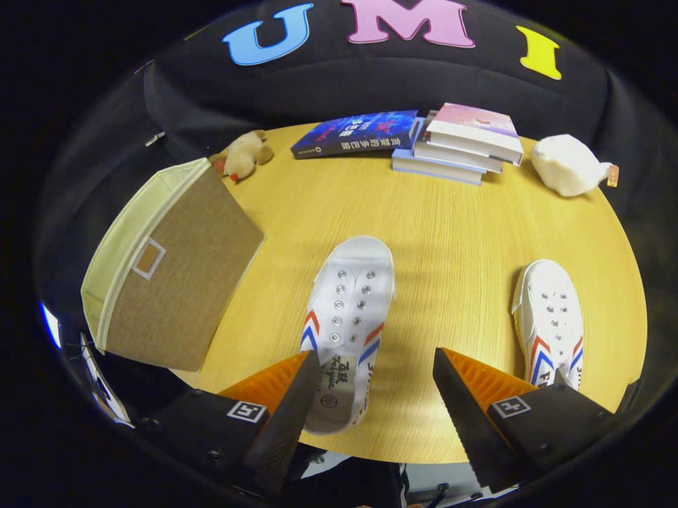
What distance is the dark blue book @ (357,132) from the camera at?
A) 8 inches
B) 16 inches
Answer: B) 16 inches
farther from camera: the brown plush toy @ (241,156) or the wooden table @ (456,233)?
A) the brown plush toy
B) the wooden table
Answer: A) the brown plush toy
How far away from the viewer does the surface at (381,420) sit?
A) 1 inch
B) 7 inches
C) 14 inches
D) 3 inches
Answer: B) 7 inches
what depth is the surface at (329,108) at
A) 43 inches
B) 25 inches
Answer: B) 25 inches
i need the depth for the surface at (522,242)
A) 95 inches
B) 21 inches
C) 10 inches
D) 45 inches
Answer: C) 10 inches
Along the viewing direction, how far away is the surface at (461,207)?
A) 8 inches
B) 4 inches
C) 6 inches
D) 12 inches
Answer: D) 12 inches
what's the real distance the brown plush toy @ (241,156) to the dark blue book @ (357,132)
A) 4 inches
B) 5 inches
C) 11 inches
D) 8 inches
Answer: C) 11 inches
Can you tell if the surface at (412,102) is more than 10 inches away from the camera?
A) No
B) Yes
Answer: B) Yes
